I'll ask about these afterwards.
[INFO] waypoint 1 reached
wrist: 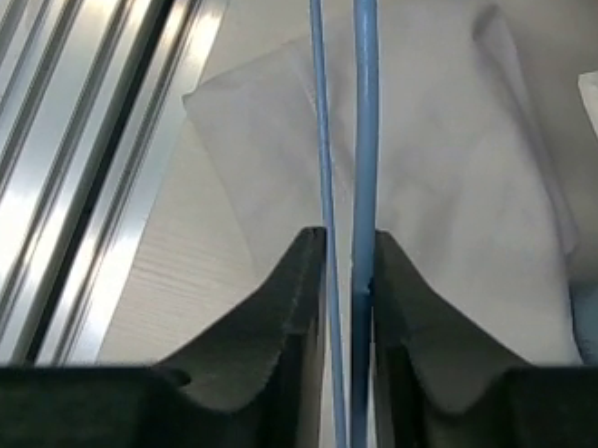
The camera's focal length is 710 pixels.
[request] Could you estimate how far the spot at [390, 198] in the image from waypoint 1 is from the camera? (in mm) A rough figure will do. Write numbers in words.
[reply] Four hundred twelve millimetres.
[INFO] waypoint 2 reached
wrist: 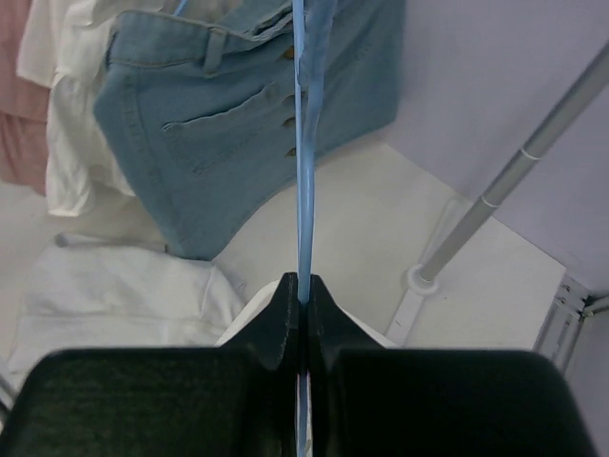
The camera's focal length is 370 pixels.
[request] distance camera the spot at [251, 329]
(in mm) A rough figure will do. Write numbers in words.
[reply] Eighty-eight millimetres.
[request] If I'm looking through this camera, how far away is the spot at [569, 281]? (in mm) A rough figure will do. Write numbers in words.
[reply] Six hundred ninety-nine millimetres.
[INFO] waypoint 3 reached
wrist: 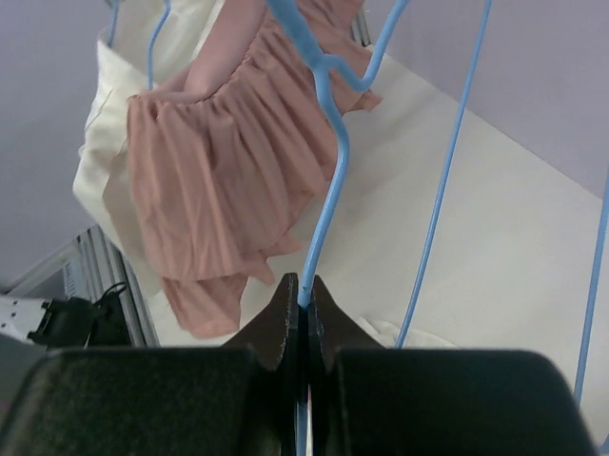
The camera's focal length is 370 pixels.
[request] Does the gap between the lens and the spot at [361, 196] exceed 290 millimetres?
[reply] Yes.
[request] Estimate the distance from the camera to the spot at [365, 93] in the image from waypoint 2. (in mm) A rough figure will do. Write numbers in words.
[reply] Five hundred seventy-six millimetres.
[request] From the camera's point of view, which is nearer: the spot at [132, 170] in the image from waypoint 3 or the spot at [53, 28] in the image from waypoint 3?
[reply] The spot at [132, 170] in the image from waypoint 3.
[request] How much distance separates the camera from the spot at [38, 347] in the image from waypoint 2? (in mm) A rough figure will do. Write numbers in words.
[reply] Four hundred eighty-one millimetres.
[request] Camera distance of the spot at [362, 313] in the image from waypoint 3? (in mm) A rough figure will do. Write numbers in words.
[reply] Five hundred sixty-seven millimetres.
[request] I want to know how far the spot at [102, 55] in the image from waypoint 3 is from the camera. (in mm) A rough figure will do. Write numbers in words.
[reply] Three hundred eighty millimetres.
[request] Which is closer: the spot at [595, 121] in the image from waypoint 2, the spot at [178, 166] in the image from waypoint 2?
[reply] The spot at [178, 166] in the image from waypoint 2.
